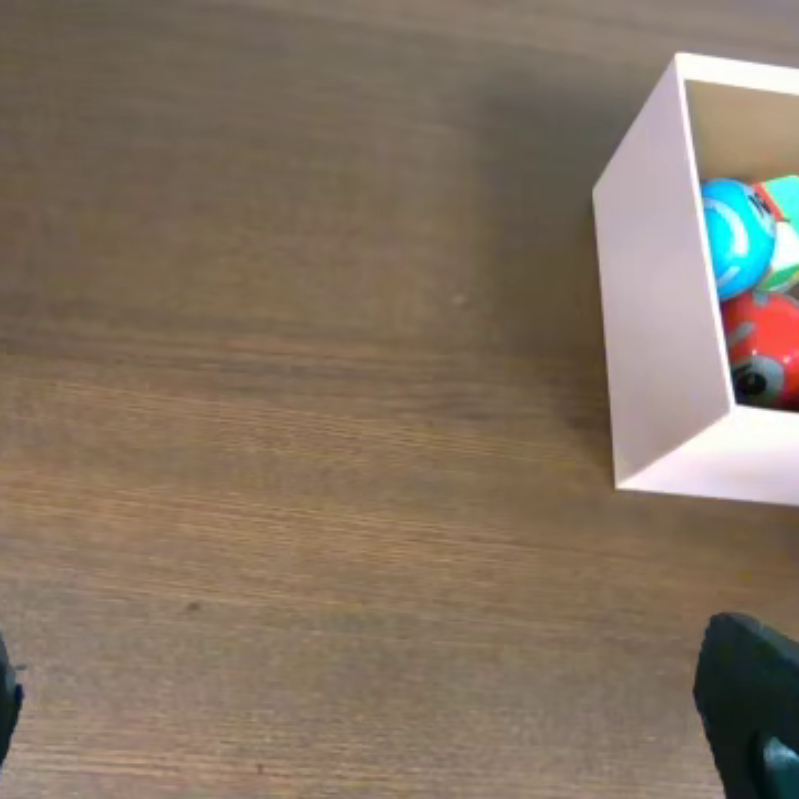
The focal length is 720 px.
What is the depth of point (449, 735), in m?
0.306
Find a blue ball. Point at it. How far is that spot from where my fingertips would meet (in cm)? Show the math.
Where the fingertips would meet: at (357, 655), depth ≈ 9.5 cm
Blue ball: at (733, 207), depth ≈ 33.1 cm
Ahead = object depth − fingertip depth = 33.1 − 9.5 = 23.6 cm
Right of the fingertips ≈ 17.1 cm
Down from the fingertips ≈ -12.3 cm
Total distance = √(ahead² + right² + down²) = √(23.6² + 17.1² + (-12.3)²) = 31.6 cm
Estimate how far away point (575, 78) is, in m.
0.470
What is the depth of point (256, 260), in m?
0.390
